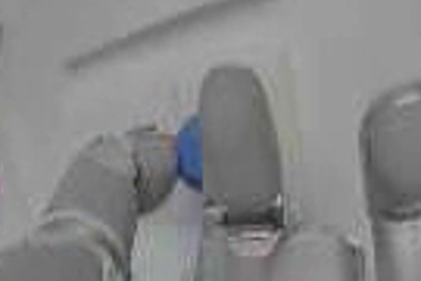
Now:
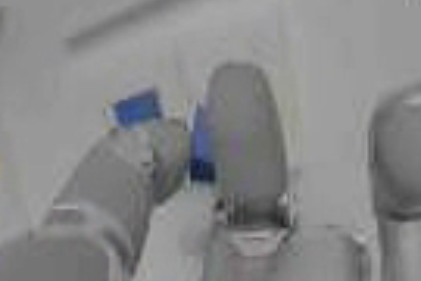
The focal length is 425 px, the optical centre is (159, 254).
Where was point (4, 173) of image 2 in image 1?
[11, 191]
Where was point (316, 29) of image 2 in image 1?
[322, 66]
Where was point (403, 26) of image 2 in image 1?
[418, 68]
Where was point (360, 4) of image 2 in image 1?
[370, 42]
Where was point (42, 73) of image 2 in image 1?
[43, 92]
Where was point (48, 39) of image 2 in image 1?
[47, 59]
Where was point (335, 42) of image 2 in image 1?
[342, 81]
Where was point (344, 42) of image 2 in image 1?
[352, 81]
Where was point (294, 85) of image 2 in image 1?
[299, 124]
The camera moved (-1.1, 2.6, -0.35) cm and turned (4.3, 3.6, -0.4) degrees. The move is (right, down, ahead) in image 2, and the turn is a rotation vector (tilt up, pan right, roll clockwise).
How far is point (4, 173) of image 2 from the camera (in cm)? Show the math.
Same point in image 1: (11, 191)
Lens distortion: too large to triangulate
Estimated depth ≈ 25.7 cm
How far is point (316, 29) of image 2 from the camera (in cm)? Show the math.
Same point in image 1: (322, 66)
Lens distortion: too large to triangulate
Estimated depth ≈ 14.1 cm
